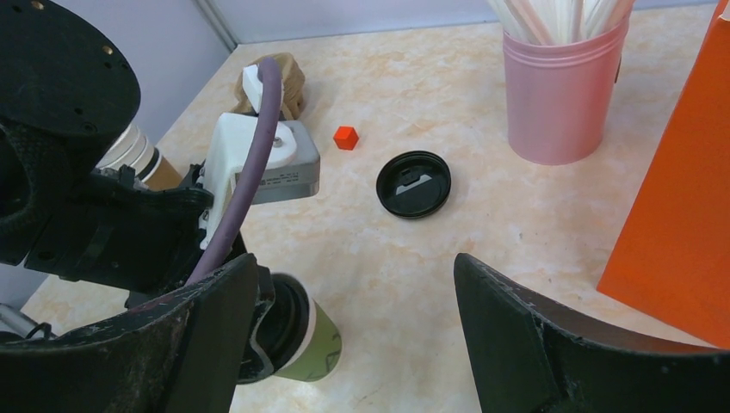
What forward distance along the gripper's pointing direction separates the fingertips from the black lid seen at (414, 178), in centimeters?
25.5 cm.
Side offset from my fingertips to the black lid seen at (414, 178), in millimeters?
67 mm right.
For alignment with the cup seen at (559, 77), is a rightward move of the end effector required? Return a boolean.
True
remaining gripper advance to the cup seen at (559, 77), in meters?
0.234 m.
